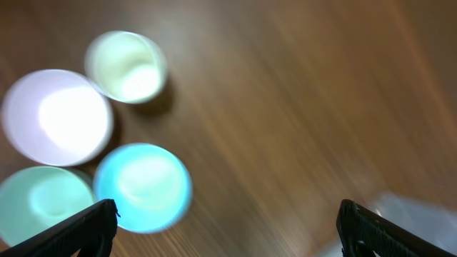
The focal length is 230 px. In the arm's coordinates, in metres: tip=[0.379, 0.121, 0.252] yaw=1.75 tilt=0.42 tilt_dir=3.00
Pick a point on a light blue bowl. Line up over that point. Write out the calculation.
Light blue bowl: pixel (141, 178)
Going straight down, the gripper lands at: (204, 141)
Gap right in the image ≈ -0.093 m
Gap up in the image ≈ -0.055 m
Image right, in the arm's axes = (cos(yaw), sin(yaw)) = (cos(1.75), sin(1.75)) = (-0.178, 0.984)
Image up, in the arm's axes = (-sin(yaw), cos(yaw)) = (-0.984, -0.178)
Move = gap right × image right + gap up × image up = -0.093 × (-0.178, 0.984) + (-0.055) × (-0.984, -0.178) = (0.071, -0.082) m
Target = tip + move = (0.379, 0.121) + (0.071, -0.082) = (0.450, 0.039) m
Length of the move = √(0.071² + (-0.082)²) = 0.108 m
Lined up before the move (within 0.02 m)? 0.108 ≥ 0.02, so no
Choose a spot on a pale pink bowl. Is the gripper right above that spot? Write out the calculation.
Pale pink bowl: pixel (58, 115)
Going straight down, the gripper lands at: (204, 141)
Gap right in the image ≈ -0.206 m
Gap up in the image ≈ 0.038 m
Image right, in the arm's axes = (cos(yaw), sin(yaw)) = (cos(1.75), sin(1.75)) = (-0.178, 0.984)
Image up, in the arm's axes = (-sin(yaw), cos(yaw)) = (-0.984, -0.178)
Move = gap right × image right + gap up × image up = -0.206 × (-0.178, 0.984) + 0.038 × (-0.984, -0.178) = (-0.001, -0.209) m
Target = tip + move = (0.379, 0.121) + (-0.001, -0.209) = (0.378, -0.088) m
Length of the move = √((-0.001)² + (-0.209)²) = 0.209 m
Lined up (within 0.02 m)? 0.209 ≥ 0.02, so no
